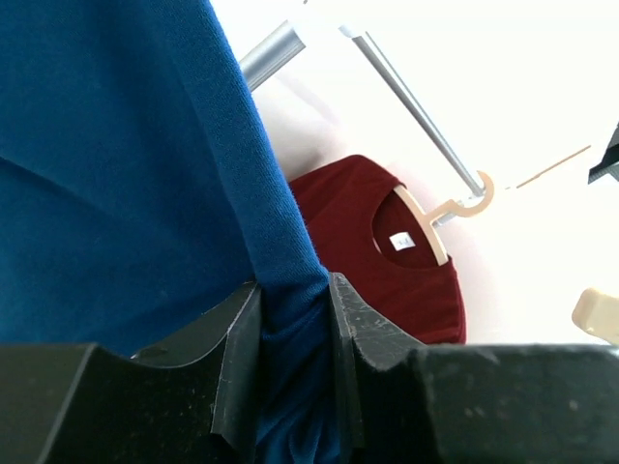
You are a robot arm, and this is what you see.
Input: Find the distance between the t-shirt located at (117,145) and the camera. (Unit: inches) Roughly is fine. Tell me briefly.
Output: Estimated at 6 inches.
Input: Let me know the depth of point (356,185). (Unit: inches) Roughly is fine. Tell me briefly.
Output: 28 inches from the camera.
Input: the depth at point (400,160)? (Unit: inches) Roughly is fine. Tell me briefly.
Output: I'd estimate 34 inches.
Input: Could you check if point (433,21) is closer to the camera than 58 inches? (Y/N)
Output: Y
Input: Estimate how far from the lens point (366,210) is. (Unit: inches) Roughly is fine. Tell me briefly.
Output: It's 27 inches away.
Input: Which is closest to the camera between point (212,119) and point (97,425)? Tell me briefly.
Output: Pretty sure it's point (97,425).
Input: What distance separates point (151,215) from the camera? (Unit: inches) Roughly is fine. Tell me briefly.
Output: It's 6 inches away.
Input: Please give distance of point (151,215) from point (356,185). (Unit: inches) Roughly is fine. Tell me briefly.
Output: Approximately 23 inches.
